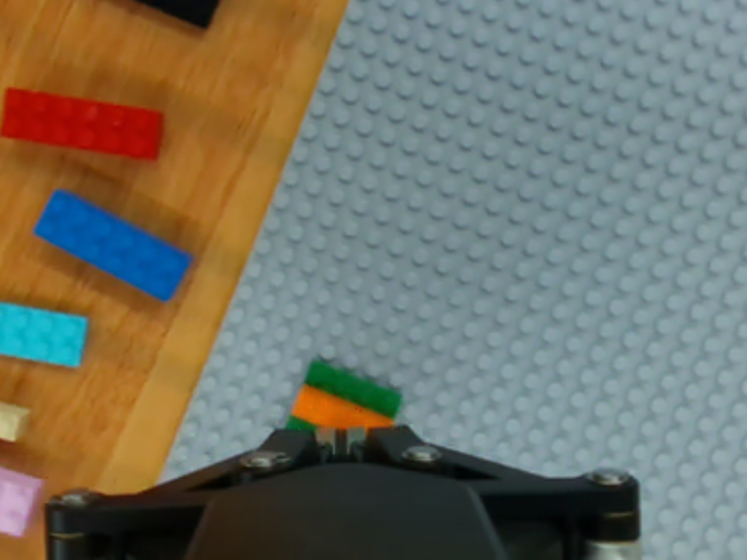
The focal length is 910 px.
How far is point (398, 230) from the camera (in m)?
0.295
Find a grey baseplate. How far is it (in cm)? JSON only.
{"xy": [628, 232], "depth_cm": 29.2}
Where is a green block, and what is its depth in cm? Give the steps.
Pixel: (333, 380)
Edge pixels: (310, 371), (398, 407)
Apparent size = sqrt((398 - 310)**2 + (407 - 371)**2) = 95 px
Real size ~ 3.1 cm
Depth = focal length * real size / apparent size = 910 * 3.1 / 95 = 29.7 cm
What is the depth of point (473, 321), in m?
0.296
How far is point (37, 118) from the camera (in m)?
0.288
